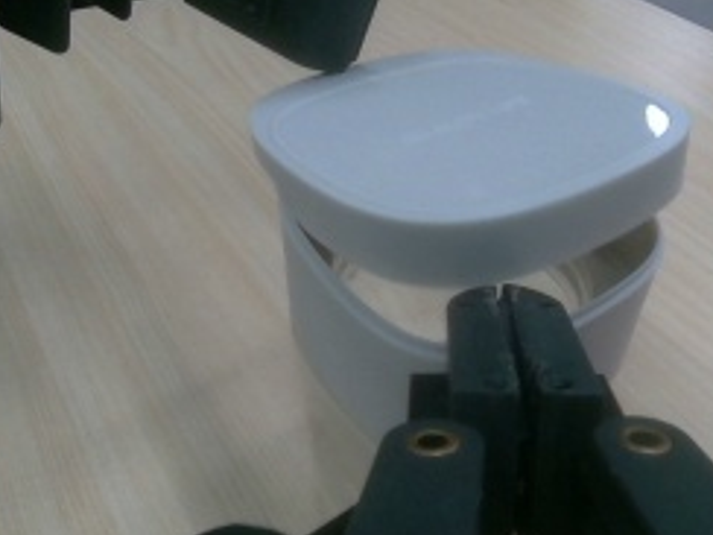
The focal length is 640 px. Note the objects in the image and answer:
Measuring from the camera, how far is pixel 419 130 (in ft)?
0.42

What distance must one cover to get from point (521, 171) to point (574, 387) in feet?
0.15

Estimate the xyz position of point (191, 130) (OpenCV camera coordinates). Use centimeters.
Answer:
(-8.6, -7.2, 35.4)

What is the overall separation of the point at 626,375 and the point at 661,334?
29mm

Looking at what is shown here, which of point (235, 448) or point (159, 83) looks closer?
point (235, 448)

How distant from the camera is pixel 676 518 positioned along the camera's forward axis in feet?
0.17

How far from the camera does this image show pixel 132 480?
204mm

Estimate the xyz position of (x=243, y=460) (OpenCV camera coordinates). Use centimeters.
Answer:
(-3.5, 6.2, 20.7)

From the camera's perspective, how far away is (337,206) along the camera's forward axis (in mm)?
102

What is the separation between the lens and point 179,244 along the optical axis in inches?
11.28

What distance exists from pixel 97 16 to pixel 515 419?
1.530 feet

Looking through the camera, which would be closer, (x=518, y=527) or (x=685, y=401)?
(x=518, y=527)

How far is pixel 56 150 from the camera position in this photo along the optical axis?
0.34 meters

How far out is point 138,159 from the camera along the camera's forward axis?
0.34m

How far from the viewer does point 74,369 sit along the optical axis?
238 millimetres

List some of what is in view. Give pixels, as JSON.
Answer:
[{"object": "white container", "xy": [349, 340]}]

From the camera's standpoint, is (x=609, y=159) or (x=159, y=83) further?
(x=159, y=83)

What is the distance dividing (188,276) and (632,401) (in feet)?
0.60
